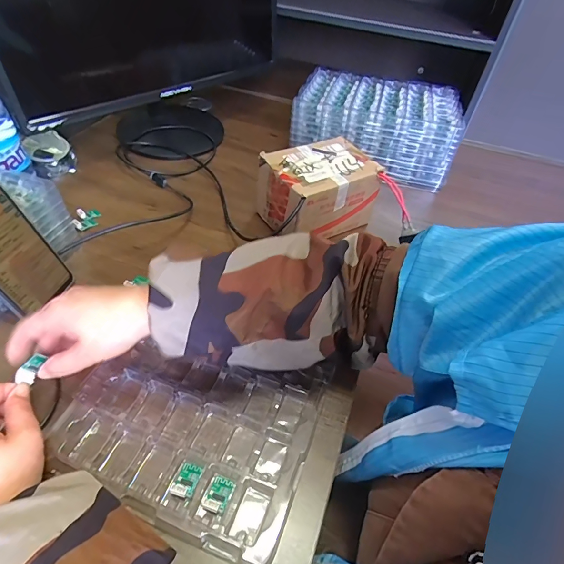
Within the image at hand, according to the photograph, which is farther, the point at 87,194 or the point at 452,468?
the point at 87,194

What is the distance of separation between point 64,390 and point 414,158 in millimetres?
599

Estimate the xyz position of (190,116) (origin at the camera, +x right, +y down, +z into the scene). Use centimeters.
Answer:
(-18.0, -32.6, 74.0)

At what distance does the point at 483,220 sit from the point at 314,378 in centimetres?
41.9

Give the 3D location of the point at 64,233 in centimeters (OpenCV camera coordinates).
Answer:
(-27.4, -6.1, 47.3)

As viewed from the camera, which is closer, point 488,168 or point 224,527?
point 224,527

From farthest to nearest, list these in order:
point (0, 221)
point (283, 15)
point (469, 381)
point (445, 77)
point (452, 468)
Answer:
point (445, 77), point (283, 15), point (0, 221), point (452, 468), point (469, 381)

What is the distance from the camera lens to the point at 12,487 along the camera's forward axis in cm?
25.9

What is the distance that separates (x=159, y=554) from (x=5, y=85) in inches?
21.83

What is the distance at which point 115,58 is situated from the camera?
4.565 ft

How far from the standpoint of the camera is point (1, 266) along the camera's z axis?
0.367m

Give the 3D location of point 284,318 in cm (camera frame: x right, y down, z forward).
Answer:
(0.2, 3.0, 31.2)

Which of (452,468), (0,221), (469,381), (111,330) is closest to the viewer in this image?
(469,381)

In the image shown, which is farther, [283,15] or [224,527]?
[283,15]

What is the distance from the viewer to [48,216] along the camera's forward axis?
0.449m

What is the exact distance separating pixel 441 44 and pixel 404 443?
722 millimetres

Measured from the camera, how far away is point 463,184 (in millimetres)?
681

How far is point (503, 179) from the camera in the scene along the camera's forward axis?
28.06 inches

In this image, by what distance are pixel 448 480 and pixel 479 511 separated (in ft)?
0.079

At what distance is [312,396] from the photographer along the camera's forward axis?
37.5 centimetres

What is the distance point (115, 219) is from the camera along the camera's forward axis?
535 mm

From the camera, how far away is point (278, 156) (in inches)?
19.84

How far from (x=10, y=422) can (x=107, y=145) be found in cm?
51.9
